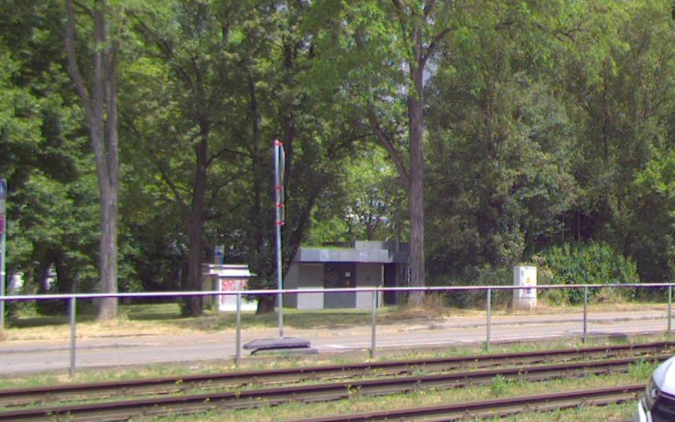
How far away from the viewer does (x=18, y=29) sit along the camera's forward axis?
26.5 metres

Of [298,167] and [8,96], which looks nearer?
[8,96]

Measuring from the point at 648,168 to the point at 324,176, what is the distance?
1184 centimetres

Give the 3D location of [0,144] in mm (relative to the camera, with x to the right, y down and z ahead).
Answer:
(-9318, -1798, 25181)

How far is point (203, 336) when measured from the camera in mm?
17037

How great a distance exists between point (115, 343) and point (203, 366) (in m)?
6.03

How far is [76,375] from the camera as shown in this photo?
10362mm

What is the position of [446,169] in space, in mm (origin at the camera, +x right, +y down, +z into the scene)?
(3521, -1281, 25638)

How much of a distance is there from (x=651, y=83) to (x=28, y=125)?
808 inches

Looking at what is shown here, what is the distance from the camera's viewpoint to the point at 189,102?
2872cm

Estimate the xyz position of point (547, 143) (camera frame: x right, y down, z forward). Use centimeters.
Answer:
(791, -246, 2937)

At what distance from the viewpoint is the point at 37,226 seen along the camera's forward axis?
25153mm

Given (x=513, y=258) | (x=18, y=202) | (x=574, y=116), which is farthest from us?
(x=574, y=116)

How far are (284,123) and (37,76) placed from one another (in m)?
7.79

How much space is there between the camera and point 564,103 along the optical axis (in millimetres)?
33270

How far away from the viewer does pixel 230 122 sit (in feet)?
98.9

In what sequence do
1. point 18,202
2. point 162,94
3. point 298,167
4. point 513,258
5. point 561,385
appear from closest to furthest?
point 561,385
point 513,258
point 18,202
point 162,94
point 298,167

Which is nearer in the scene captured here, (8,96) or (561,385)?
(561,385)

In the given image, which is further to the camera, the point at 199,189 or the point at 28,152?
the point at 199,189

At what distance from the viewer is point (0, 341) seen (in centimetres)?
1771

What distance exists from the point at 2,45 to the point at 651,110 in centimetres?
2264

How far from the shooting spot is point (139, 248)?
57.5 meters

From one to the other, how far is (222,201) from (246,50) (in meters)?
7.85
